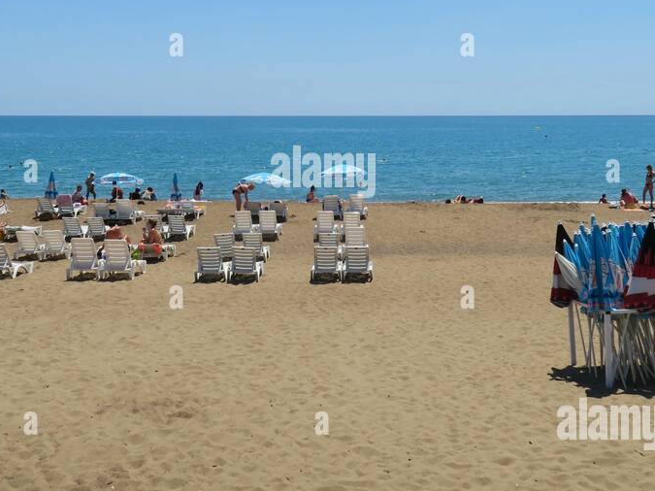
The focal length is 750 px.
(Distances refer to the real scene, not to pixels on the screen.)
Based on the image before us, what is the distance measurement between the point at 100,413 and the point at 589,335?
20.3ft

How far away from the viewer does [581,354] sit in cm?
977

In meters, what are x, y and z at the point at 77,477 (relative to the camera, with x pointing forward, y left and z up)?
(6.30, 2.08, -1.93)

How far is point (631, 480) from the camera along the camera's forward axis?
616 cm

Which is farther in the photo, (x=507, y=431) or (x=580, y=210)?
(x=580, y=210)

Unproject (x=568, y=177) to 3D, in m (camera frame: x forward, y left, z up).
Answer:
(57.07, -18.37, 5.25)

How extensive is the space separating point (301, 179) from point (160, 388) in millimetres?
42134

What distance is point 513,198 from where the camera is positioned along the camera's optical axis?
42.2 metres

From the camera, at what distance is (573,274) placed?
27.6ft

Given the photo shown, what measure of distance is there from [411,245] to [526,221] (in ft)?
17.6

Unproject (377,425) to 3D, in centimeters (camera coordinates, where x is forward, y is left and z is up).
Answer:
(742, -50, -176)

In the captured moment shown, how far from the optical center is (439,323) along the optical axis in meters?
11.5

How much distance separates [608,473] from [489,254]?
1226 cm

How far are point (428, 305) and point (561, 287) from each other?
433cm

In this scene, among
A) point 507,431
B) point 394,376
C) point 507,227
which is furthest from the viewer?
point 507,227

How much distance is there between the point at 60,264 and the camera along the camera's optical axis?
16.6m

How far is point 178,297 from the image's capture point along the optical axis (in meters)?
13.3

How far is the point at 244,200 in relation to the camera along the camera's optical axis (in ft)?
86.9

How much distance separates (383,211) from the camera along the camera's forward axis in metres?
26.4

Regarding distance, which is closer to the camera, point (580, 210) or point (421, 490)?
point (421, 490)

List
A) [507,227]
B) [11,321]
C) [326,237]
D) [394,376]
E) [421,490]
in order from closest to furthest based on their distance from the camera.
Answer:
[421,490] < [394,376] < [11,321] < [326,237] < [507,227]

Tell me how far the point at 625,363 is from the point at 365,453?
3511mm

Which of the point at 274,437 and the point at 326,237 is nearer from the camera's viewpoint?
the point at 274,437
